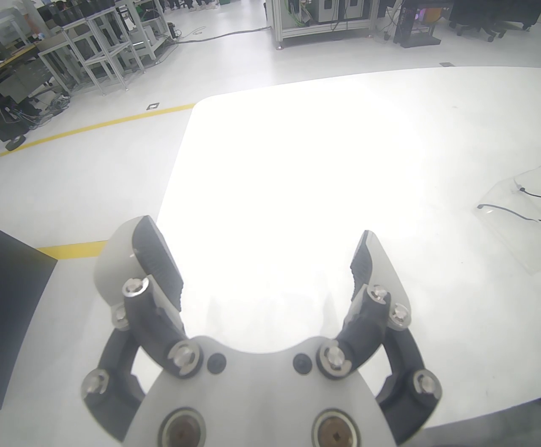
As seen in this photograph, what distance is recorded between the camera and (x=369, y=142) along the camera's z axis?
32.6cm

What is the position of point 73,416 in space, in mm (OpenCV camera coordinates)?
(-789, 804, 729)

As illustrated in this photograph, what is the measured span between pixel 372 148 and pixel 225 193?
243 mm

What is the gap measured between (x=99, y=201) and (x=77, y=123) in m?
1.598

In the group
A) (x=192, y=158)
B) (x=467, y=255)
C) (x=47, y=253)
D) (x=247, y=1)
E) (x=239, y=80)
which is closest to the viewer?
(x=467, y=255)

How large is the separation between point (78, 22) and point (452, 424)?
3.590 metres

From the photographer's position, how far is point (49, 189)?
5.165ft

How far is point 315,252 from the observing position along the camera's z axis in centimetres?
23.3

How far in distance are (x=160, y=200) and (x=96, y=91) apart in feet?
9.216

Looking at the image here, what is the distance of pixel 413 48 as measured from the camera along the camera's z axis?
211.9 centimetres

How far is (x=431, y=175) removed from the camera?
0.886ft

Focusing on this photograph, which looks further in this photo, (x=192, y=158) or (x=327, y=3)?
(x=327, y=3)

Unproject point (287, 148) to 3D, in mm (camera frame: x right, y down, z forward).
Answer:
(42, -127, 344)

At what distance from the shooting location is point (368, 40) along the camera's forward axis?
2.363 metres

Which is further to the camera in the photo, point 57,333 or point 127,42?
point 127,42

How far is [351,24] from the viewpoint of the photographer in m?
2.327

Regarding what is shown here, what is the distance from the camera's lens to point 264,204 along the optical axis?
28.3 cm

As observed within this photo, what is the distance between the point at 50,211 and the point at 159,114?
126.4 centimetres

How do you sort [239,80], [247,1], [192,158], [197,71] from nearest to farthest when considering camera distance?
[192,158], [239,80], [197,71], [247,1]

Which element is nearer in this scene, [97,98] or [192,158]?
[192,158]

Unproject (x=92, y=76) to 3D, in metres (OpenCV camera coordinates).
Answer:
(-2.137, -1.831, 2.331)

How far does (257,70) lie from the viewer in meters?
2.236

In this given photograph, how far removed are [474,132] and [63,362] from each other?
160.2 centimetres
